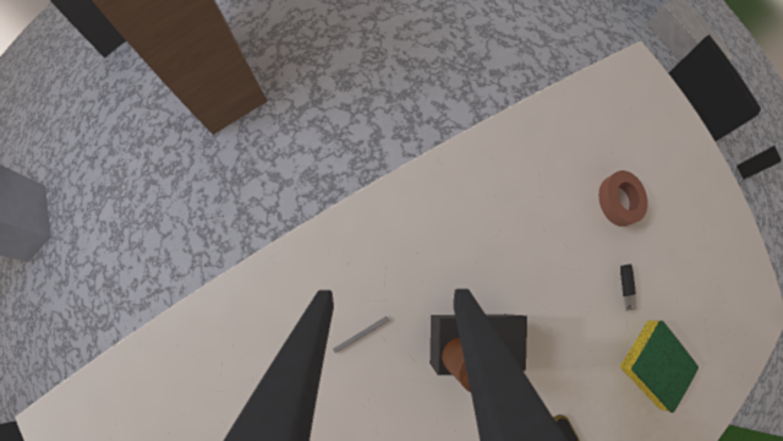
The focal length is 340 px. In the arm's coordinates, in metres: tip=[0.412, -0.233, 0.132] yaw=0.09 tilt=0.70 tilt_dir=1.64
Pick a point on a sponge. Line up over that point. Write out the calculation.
Sponge: at (660, 365)
Where the gripper would land if lowered vertically: (390, 300)
Offset right in the image ≈ 0.277 m
Offset up in the image ≈ -0.089 m
Image right, in the arm's axes = (cos(yaw), sin(yaw)) = (cos(0.09), sin(0.09)) = (0.996, 0.090)
Image up, in the arm's axes = (-sin(yaw), cos(yaw)) = (-0.090, 0.996)
Move = offset right · image right + offset up · image up = 0.277 · (0.996, 0.090) + (-0.089) · (-0.090, 0.996) = (0.284, -0.064) m
Goal = tip + move = (0.412, -0.233) + (0.284, -0.064) = (0.696, -0.297) m
Length of the move = √(0.284² + (-0.064)²) = 0.291 m
Already lined up (within 0.02 m)? 0.291 ≥ 0.02, so no
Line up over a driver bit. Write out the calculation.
Driver bit: at (361, 335)
Where the gripper would land if lowered vertically: (390, 300)
Offset right in the image ≈ -0.026 m
Offset up in the image ≈ -0.030 m
Image right, in the arm's axes = (cos(yaw), sin(yaw)) = (cos(0.09), sin(0.09)) = (0.996, 0.090)
Image up, in the arm's axes = (-sin(yaw), cos(yaw)) = (-0.090, 0.996)
Move = offset right · image right + offset up · image up = -0.026 · (0.996, 0.090) + (-0.030) · (-0.090, 0.996) = (-0.023, -0.032) m
Goal = tip + move = (0.412, -0.233) + (-0.023, -0.032) = (0.389, -0.265) m
Length of the move = √((-0.023)² + (-0.032)²) = 0.039 m
Already lined up (within 0.02 m)? 0.039 ≥ 0.02, so no
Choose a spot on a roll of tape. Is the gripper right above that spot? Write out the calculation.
Roll of tape: at (633, 195)
Where the gripper would land if lowered vertically: (390, 300)
Offset right in the image ≈ 0.271 m
Offset up in the image ≈ 0.098 m
Image right, in the arm's axes = (cos(yaw), sin(yaw)) = (cos(0.09), sin(0.09)) = (0.996, 0.090)
Image up, in the arm's axes = (-sin(yaw), cos(yaw)) = (-0.090, 0.996)
Move = offset right · image right + offset up · image up = 0.271 · (0.996, 0.090) + 0.098 · (-0.090, 0.996) = (0.261, 0.122) m
Goal = tip + move = (0.412, -0.233) + (0.261, 0.122) = (0.673, -0.111) m
Length of the move = √(0.261² + 0.122²) = 0.288 m
Lined up (within 0.02 m)? 0.288 ≥ 0.02, so no
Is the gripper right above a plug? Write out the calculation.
Plug: at (628, 286)
Where the gripper would land if lowered vertically: (390, 300)
Offset right in the image ≈ 0.245 m
Offset up in the image ≈ 0.000 m
Image right, in the arm's axes = (cos(yaw), sin(yaw)) = (cos(0.09), sin(0.09)) = (0.996, 0.090)
Image up, in the arm's axes = (-sin(yaw), cos(yaw)) = (-0.090, 0.996)
Move = offset right · image right + offset up · image up = 0.245 · (0.996, 0.090) + 0.000 · (-0.090, 0.996) = (0.244, 0.022) m
Goal = tip + move = (0.412, -0.233) + (0.244, 0.022) = (0.656, -0.211) m
Length of the move = √(0.244² + 0.022²) = 0.245 m
Lined up (within 0.02 m)? 0.245 ≥ 0.02, so no
